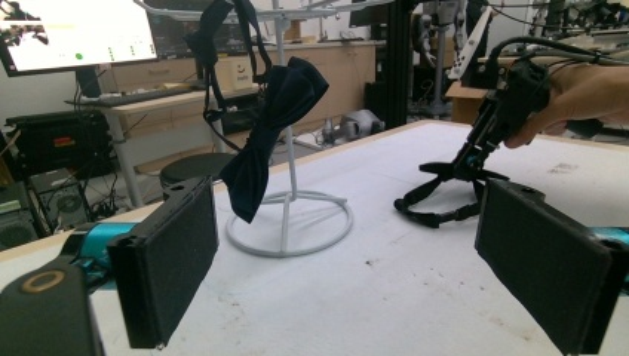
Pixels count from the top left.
Question: Tell me which of the surface at (79, 42) and the surface at (524, 74) sits nearer to the lens.
Answer: surface at (524, 74)

Question: Tell me the distance between the surface at (233, 325) and the surface at (524, 74). Report lengths in centimeters. Leave out the unit.
Answer: 34.3

Question: The surface at (362, 232) closer than the surface at (233, 325)? (yes/no)
Answer: no

Question: camera to the surface at (386, 263) distance pls
Report lengths in centimeters. Leave out the unit.
Answer: 27.6

Question: farther from camera: the surface at (73, 28) than the surface at (364, 209)? (yes/no)
Answer: yes

